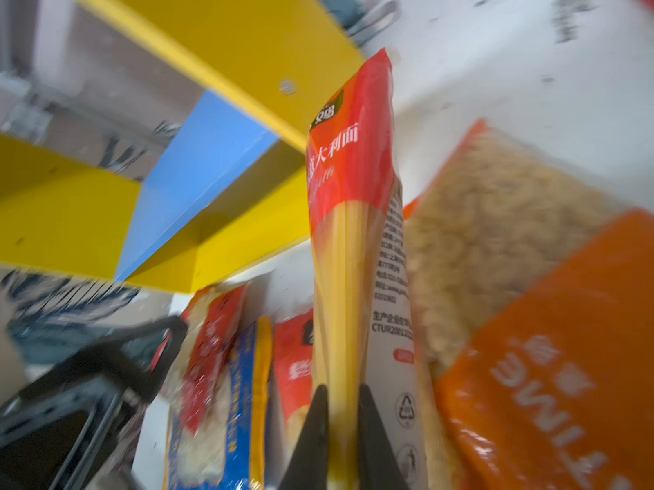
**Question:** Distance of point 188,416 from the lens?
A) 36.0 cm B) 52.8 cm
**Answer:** A

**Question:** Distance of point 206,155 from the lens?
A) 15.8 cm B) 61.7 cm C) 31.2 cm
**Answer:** C

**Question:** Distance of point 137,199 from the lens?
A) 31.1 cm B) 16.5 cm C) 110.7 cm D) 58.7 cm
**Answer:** D

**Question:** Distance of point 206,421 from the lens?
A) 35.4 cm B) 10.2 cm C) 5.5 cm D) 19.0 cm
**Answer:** A

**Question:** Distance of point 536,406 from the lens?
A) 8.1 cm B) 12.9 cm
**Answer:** B

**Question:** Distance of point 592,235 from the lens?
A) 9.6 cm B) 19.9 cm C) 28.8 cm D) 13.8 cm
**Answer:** D

